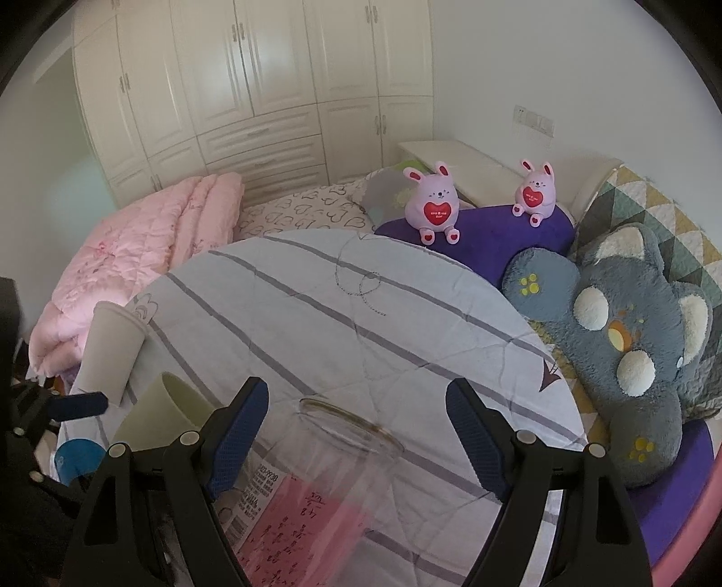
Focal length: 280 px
[INFO] point (242,169) depth value: 151 cm
[INFO] camera depth of point (251,164): 151 cm
[INFO] estimated depth of point (576,326): 46 cm
[INFO] nearer the camera, point (245,211) or point (232,338): point (232,338)
